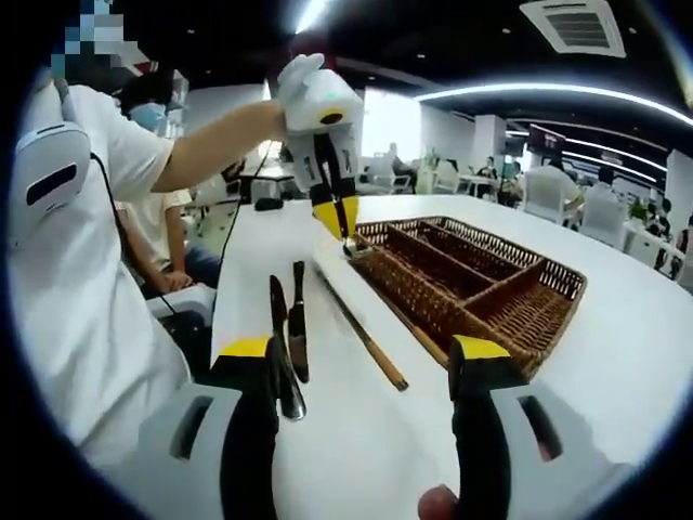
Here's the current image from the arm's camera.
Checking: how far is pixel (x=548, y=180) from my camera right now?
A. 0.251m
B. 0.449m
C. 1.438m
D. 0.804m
C
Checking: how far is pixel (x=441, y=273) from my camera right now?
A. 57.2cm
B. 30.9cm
B
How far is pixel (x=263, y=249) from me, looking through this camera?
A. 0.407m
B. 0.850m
A
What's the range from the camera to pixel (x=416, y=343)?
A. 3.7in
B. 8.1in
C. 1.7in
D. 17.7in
B
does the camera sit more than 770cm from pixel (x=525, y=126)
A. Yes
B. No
B
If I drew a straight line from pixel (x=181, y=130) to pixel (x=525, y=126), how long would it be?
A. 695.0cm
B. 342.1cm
A
